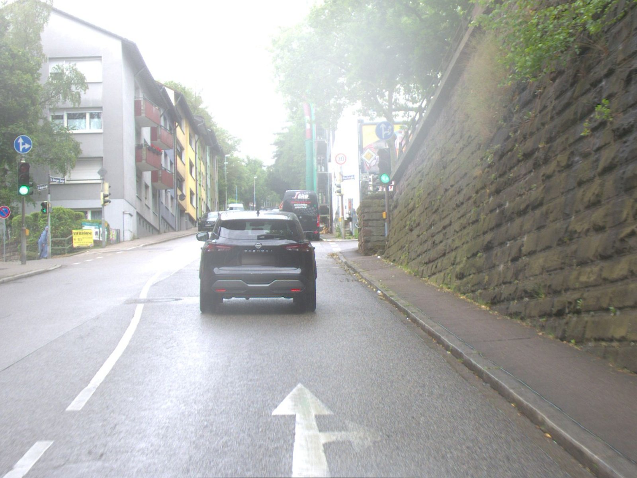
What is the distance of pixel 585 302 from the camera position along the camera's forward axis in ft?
46.5

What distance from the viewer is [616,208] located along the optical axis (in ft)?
45.2

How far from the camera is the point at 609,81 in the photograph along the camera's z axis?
1476cm

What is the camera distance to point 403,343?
54.7 feet

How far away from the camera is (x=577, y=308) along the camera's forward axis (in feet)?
48.1

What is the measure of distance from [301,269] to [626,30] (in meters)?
8.28

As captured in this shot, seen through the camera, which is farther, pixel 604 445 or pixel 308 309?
pixel 308 309

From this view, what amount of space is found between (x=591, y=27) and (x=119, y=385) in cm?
694

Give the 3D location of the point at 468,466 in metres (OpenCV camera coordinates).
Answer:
(0.93, 1.41, 8.51)

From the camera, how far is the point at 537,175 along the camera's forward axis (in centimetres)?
1865

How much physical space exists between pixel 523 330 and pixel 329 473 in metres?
8.68

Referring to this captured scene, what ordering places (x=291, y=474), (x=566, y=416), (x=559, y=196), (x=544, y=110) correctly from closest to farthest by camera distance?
(x=291, y=474)
(x=566, y=416)
(x=559, y=196)
(x=544, y=110)

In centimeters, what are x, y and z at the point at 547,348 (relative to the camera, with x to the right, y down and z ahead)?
(242, 115, 1446)

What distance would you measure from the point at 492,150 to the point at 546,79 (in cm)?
368

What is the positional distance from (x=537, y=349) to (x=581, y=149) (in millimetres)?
2713

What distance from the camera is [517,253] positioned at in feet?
63.0

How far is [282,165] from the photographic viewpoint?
20392 mm

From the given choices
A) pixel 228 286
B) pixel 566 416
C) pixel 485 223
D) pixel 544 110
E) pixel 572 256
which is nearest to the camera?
pixel 566 416

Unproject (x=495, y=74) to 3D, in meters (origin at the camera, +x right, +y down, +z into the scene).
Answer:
(2.90, -2.68, 22.39)

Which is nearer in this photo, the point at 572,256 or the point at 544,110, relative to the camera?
the point at 572,256

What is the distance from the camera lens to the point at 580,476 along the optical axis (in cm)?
830

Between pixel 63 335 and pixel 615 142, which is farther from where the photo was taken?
pixel 63 335

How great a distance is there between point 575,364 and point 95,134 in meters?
64.6
